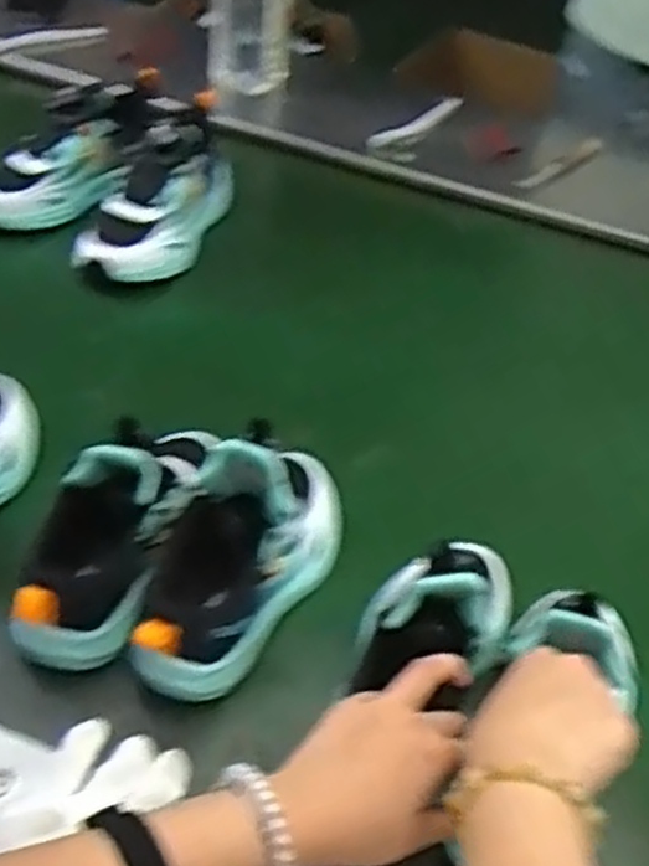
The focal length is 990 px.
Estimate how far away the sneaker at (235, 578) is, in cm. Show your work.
Edges: (295, 449), (179, 702)
True size parallel to the image plane ≈ 18.3 cm
Apparent size = √((295 − 179)² + (702 − 449)²) = 278 px
Depth = focal length × true size ÷ apparent size = 990 × 18.3 ÷ 278 = 65.2 cm
